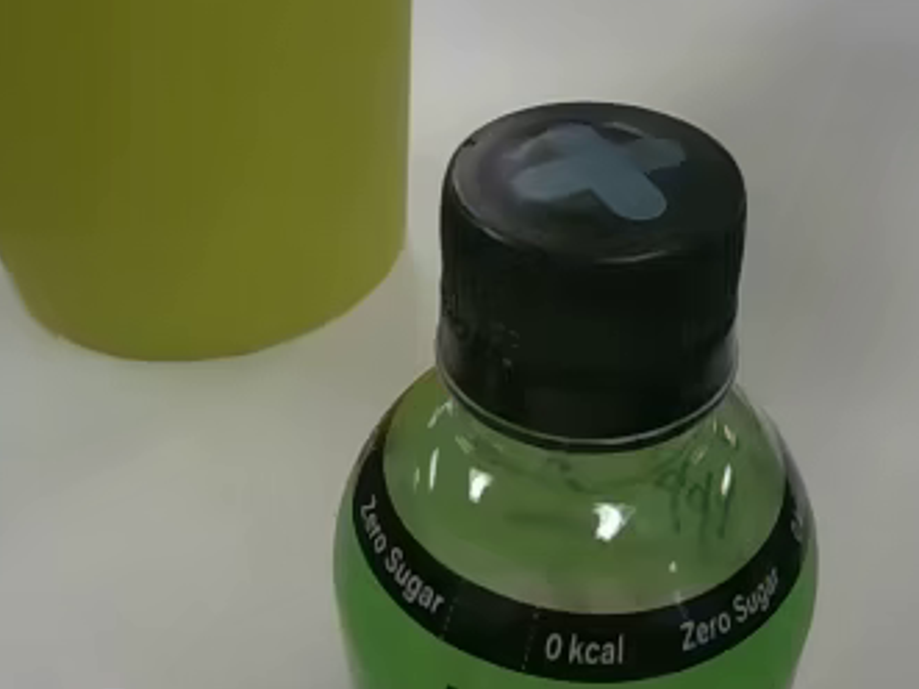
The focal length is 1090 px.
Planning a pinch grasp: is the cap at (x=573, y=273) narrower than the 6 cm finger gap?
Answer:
Yep.
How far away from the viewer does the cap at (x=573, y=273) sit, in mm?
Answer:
98 mm.
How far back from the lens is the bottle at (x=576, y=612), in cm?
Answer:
11.6 cm.
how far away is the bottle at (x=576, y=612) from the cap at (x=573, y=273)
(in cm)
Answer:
3.8 cm.
